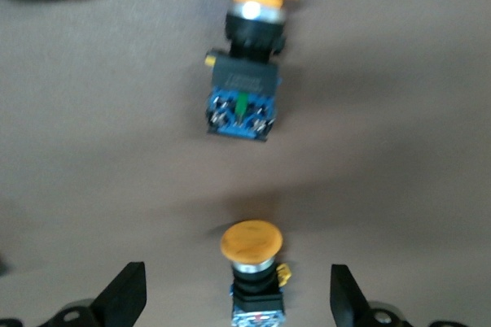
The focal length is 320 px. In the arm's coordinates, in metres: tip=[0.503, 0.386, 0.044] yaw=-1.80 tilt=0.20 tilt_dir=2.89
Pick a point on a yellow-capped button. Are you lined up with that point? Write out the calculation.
Yellow-capped button: pixel (252, 274)
Where the gripper would land: (244, 238)
Error right in the picture ≈ 0.004 m
Error up in the picture ≈ -0.023 m
Picture right, in the arm's axes = (cos(yaw), sin(yaw)) = (cos(-1.80), sin(-1.80)) = (-0.227, -0.974)
Picture up, in the arm's axes = (-sin(yaw), cos(yaw)) = (0.974, -0.227)
Move = error right × picture right + error up × picture up = 0.004 × (-0.227, -0.974) + (-0.023) × (0.974, -0.227) = (-0.023, 0.001) m
Goal = tip + move = (0.503, 0.386) + (-0.023, 0.001) = (0.480, 0.387) m
Length of the move = √((-0.023)² + 0.001²) = 0.023 m
Lined up (within 0.02 m)? 0.023 ≥ 0.02, so no
